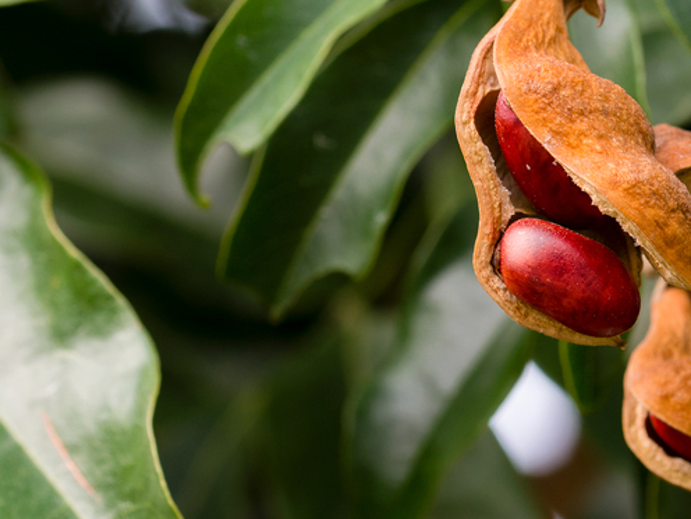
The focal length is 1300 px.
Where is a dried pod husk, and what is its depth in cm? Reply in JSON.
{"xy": [574, 143], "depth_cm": 15.8}
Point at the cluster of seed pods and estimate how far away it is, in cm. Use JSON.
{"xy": [648, 207], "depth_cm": 15.5}
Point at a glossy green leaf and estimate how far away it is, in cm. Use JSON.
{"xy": [429, 392], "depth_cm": 24.0}
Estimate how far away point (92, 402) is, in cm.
20.5
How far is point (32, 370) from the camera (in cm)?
21.3
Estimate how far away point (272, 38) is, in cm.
21.9
